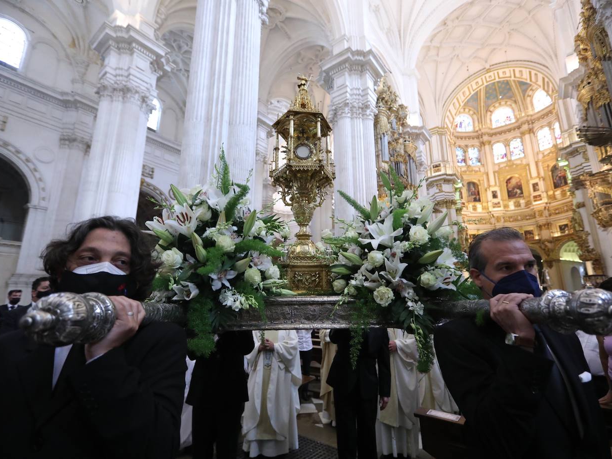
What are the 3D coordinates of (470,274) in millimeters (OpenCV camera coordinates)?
(826, 228, 1666)

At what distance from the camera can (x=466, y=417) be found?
1334mm

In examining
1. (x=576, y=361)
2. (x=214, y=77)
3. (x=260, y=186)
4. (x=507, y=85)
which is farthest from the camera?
(x=507, y=85)

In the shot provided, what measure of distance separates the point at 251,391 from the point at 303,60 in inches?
683

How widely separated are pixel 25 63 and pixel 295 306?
16219 millimetres

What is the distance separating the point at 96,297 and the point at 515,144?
109 feet

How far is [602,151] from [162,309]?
513 inches

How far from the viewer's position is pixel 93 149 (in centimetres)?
881

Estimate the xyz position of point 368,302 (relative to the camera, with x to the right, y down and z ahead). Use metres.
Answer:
(0.38, 0.45, 2.03)

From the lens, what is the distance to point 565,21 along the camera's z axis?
47.8ft

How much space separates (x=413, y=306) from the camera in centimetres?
189

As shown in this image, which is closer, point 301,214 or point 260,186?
point 301,214

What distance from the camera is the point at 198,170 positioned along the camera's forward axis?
5734 mm

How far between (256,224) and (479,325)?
1.40 m

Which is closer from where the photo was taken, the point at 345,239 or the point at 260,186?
the point at 345,239

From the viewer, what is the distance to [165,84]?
709 inches

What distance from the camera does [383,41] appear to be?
15.4 m

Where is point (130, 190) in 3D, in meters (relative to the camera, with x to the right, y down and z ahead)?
(-4.63, -1.03, 8.80)

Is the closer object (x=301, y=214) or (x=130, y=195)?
(x=301, y=214)

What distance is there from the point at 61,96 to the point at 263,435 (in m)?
14.9

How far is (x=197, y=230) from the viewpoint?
2.04 meters

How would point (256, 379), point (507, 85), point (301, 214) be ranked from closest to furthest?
point (301, 214) → point (256, 379) → point (507, 85)

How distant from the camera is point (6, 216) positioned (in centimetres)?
1372
